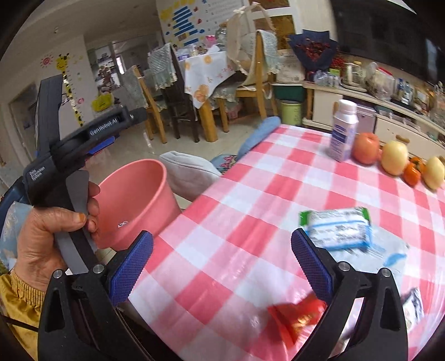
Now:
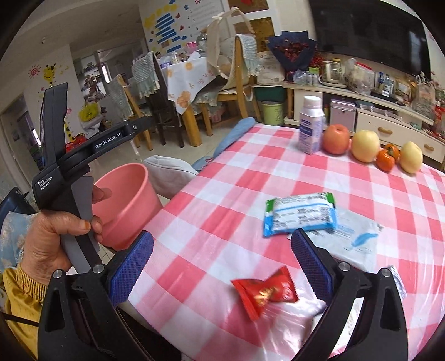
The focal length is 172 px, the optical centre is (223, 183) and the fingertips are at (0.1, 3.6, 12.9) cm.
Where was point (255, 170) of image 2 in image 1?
[285, 176]
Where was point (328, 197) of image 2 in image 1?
[363, 212]
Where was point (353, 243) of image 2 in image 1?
[384, 263]
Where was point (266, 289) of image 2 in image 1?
[304, 316]
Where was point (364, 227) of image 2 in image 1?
[395, 247]
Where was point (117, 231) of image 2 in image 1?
[130, 237]
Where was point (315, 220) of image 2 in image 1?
[352, 239]
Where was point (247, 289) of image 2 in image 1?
[285, 317]
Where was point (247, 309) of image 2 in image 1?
[282, 335]
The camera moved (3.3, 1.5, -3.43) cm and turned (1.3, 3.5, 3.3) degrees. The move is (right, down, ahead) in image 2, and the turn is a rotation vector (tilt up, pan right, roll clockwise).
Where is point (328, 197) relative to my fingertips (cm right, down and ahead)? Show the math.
Same point in image 1: (363, 212)
Lens distortion: too large to triangulate
Depth by eye ~ 23.7 cm
Right of the camera ~ 16.7 cm
Down from the camera ~ 2.1 cm
Offset = (right, down, depth) - fingertips = (16.7, 2.1, 23.7) - (0.1, 3.6, 12.9) = (16.6, -1.5, 10.8) cm
Would closing now pinch that exact spot? no
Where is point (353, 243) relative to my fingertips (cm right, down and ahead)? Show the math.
Same point in image 1: (384, 263)
Lens distortion: too large to triangulate
Depth by eye ~ 17.4 cm
Right of the camera ~ 17.7 cm
Down from the camera ~ 8.1 cm
Offset = (right, down, depth) - fingertips = (17.7, 8.1, 17.4) - (0.1, 3.6, 12.9) = (17.6, 4.5, 4.5) cm
Would closing now pinch that exact spot? no
